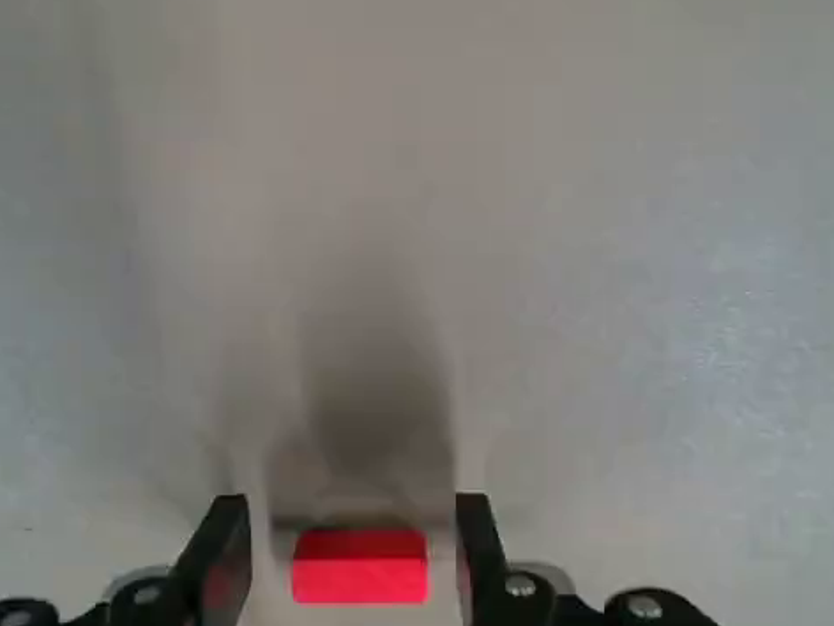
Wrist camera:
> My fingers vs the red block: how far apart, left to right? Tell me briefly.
0.003m left.
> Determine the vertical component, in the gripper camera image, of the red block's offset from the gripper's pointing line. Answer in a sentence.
Go 0.008m down.
